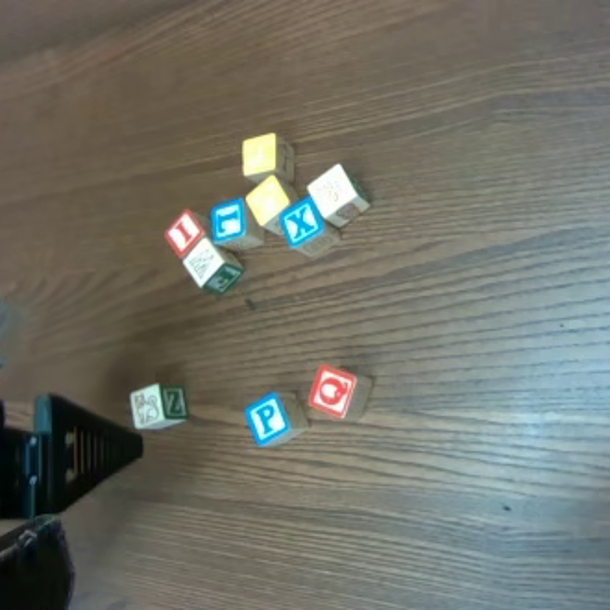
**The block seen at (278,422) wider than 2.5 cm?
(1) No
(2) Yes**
(2) Yes

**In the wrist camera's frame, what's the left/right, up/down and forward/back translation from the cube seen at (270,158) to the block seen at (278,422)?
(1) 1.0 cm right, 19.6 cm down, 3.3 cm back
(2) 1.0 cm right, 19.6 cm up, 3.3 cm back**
(1) 1.0 cm right, 19.6 cm down, 3.3 cm back

